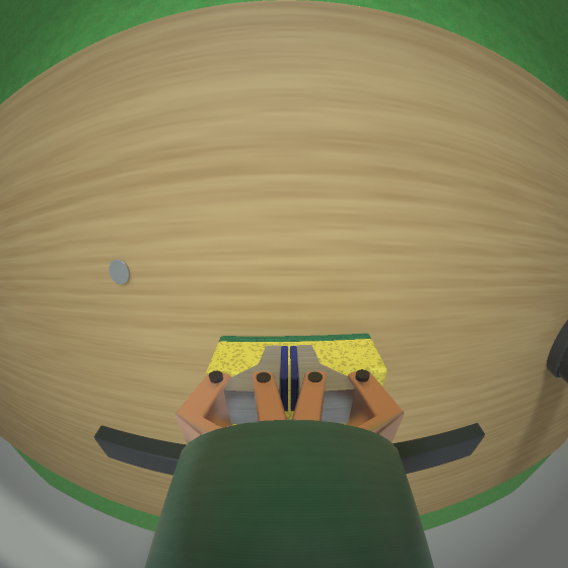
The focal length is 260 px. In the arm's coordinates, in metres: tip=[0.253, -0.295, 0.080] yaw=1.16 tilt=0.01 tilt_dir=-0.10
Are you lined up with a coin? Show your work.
Coin: pixel (119, 271)
Going straight down, the gripper lands at: (288, 297)
Offset right in the image ≈ -0.116 m
Offset up in the image ≈ 0.020 m
Image right, in the arm's axes = (cos(yaw), sin(yaw)) = (cos(1.16), sin(1.16)) = (0.399, 0.917)
Image up, in the arm's axes = (-sin(yaw), cos(yaw)) = (-0.917, 0.399)
Move = offset right * image right + offset up * image up = -0.116 * (0.399, 0.917) + 0.020 * (-0.917, 0.399) = (-0.065, -0.098) m
Target = tip + move = (0.253, -0.295) + (-0.065, -0.098) = (0.188, -0.393) m
Distance to move = sqrt((-0.065)^2 + (-0.098)^2) = 0.118 m
Lined up (within 0.02 m)? 0.118 >= 0.02, so no
